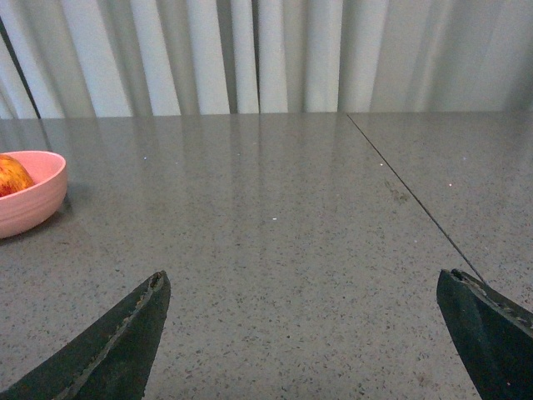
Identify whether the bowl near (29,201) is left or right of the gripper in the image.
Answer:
left
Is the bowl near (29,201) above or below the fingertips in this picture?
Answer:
above
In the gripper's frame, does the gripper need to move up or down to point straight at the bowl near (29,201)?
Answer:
down
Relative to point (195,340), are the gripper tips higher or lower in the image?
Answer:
higher
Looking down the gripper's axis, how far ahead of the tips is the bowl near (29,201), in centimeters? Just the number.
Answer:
18.4
